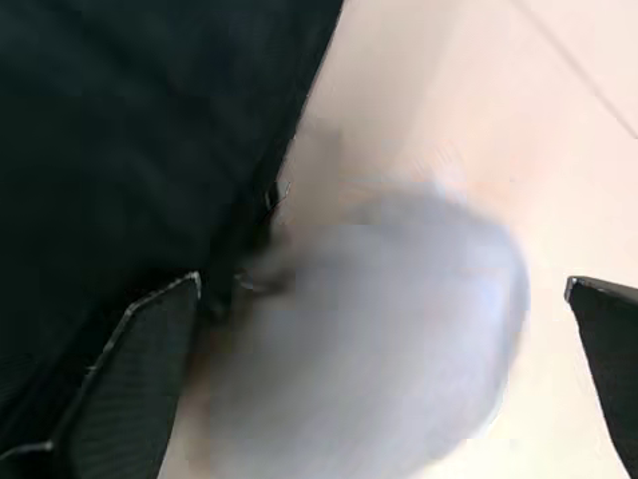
> How far is pixel (613,324) from where the picture was taken? Use a full sentence.
The camera depth at pixel (613,324) is 3.3 inches.
> Now determine: pixel (615,101) or pixel (95,456), which is farther from the camera? Use a full sentence.
Given pixel (615,101) and pixel (95,456), the farther one from the lens is pixel (615,101).
> Is pixel (574,62) less than 10 inches from the camera? Reply YES or NO.
YES
